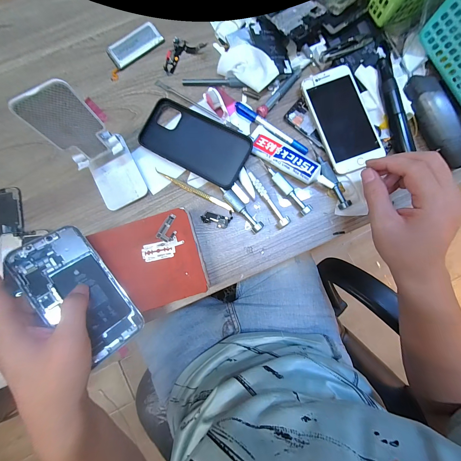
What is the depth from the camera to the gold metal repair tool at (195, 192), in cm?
32.6
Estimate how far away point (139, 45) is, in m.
0.350
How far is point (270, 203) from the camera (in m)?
0.308
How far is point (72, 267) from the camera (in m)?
0.249
